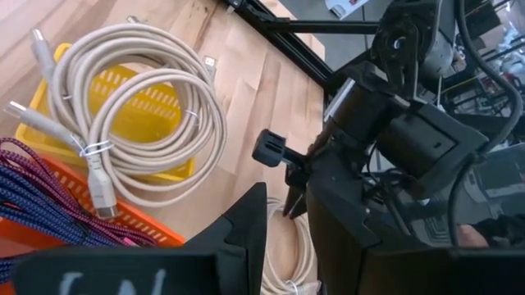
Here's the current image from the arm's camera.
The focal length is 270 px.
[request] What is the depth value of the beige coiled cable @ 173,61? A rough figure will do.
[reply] 27 centimetres.
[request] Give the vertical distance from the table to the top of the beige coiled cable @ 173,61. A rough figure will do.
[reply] 12 centimetres.
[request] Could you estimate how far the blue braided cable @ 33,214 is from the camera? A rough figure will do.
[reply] 19 centimetres.
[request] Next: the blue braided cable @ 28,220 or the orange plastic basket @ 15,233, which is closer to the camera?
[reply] The blue braided cable.
